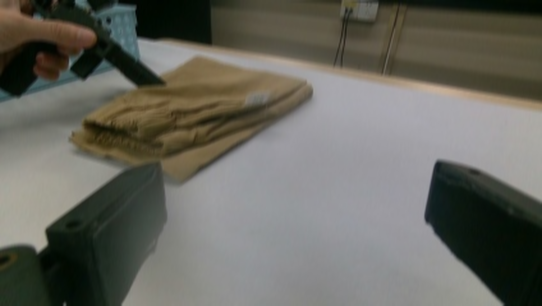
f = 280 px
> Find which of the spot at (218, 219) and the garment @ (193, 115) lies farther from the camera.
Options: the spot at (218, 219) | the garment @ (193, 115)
the garment @ (193, 115)
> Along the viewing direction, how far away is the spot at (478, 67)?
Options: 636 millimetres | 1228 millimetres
1228 millimetres
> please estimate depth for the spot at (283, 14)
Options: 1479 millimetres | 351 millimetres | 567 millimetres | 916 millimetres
1479 millimetres
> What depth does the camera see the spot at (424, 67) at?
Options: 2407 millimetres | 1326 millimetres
1326 millimetres
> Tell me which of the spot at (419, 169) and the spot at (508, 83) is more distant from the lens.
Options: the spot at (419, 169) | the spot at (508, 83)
the spot at (508, 83)
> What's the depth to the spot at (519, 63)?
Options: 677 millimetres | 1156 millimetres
1156 millimetres
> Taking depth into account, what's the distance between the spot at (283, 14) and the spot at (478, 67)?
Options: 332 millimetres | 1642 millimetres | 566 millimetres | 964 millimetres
964 millimetres
